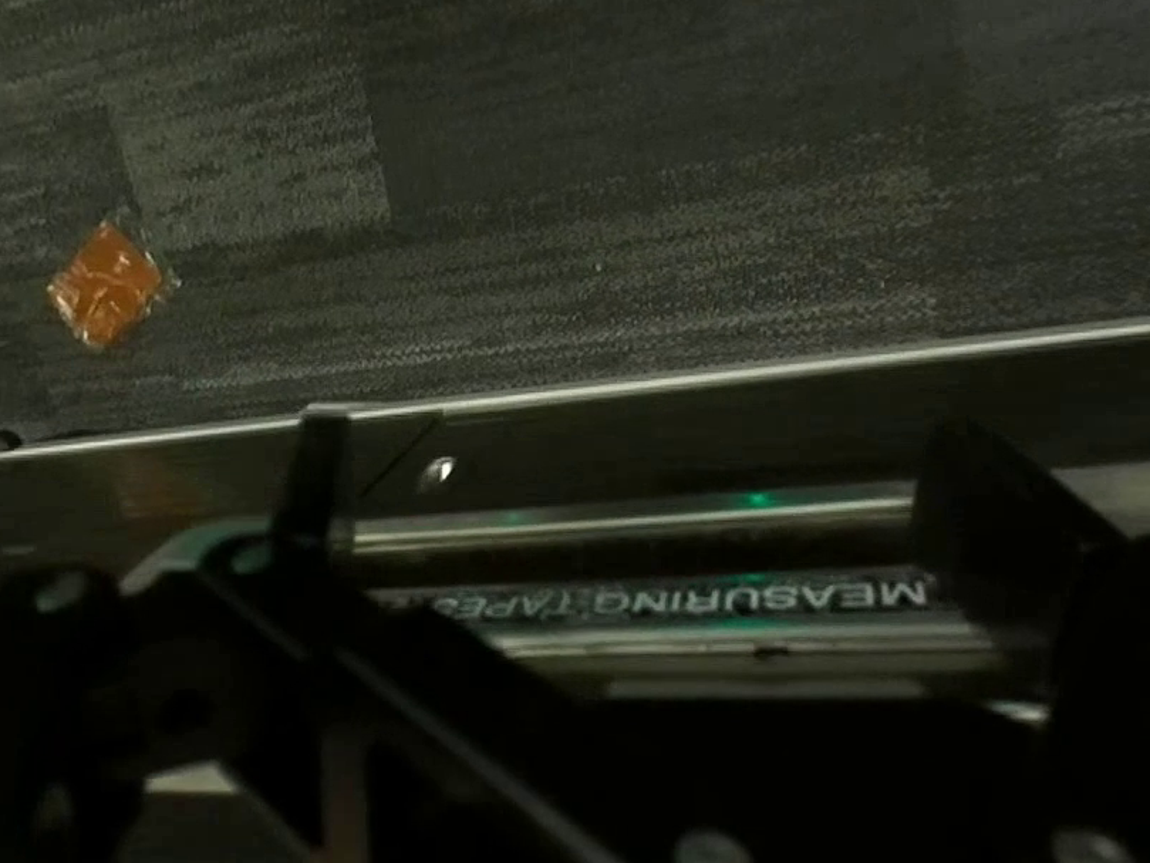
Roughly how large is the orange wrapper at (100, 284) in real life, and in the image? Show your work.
Real size ≈ 11.5 cm
Opposite edges: (72, 258), (141, 322)
Apparent size = √((141 - 72)² + (322 - 258)²) = 94 px
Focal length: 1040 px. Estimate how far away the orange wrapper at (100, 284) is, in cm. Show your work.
Distance from the camera = focal length × real size / apparent size = 1040 × 11.5 / 94 = 127.2 cm
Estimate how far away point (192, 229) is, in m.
1.21
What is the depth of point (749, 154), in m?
1.01
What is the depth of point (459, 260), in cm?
112.3
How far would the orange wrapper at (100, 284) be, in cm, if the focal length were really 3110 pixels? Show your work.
Distance from the camera = focal length × real size / apparent size = 3110 × 11.5 / 94 = 380.5 cm
